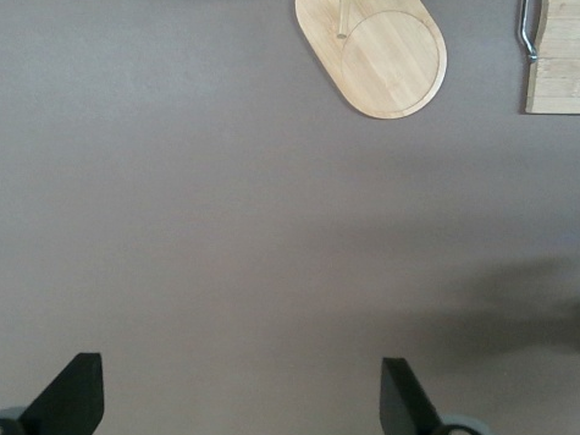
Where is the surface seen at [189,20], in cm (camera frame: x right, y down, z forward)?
(-12.2, -24.0, 56.3)

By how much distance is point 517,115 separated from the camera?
1.979 ft

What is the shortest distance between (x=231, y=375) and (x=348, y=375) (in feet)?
0.545

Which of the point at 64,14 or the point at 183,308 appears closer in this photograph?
the point at 64,14

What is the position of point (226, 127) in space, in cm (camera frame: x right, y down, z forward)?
(-8.1, -11.4, 59.4)

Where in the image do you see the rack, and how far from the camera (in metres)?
(379, 47), 0.569 metres

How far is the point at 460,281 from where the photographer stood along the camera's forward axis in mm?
652

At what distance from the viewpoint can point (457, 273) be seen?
649 millimetres

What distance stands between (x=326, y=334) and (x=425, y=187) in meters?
0.240

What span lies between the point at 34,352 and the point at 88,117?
34.2 cm

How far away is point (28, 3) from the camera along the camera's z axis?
552mm

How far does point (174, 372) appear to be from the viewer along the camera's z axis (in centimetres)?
67.0

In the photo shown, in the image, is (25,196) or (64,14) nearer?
(64,14)

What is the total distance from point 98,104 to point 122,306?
27.1 centimetres

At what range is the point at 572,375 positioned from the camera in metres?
0.689

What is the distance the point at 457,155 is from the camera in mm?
612

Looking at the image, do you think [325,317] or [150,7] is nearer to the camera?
[150,7]

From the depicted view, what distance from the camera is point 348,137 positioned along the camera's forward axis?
1.976ft
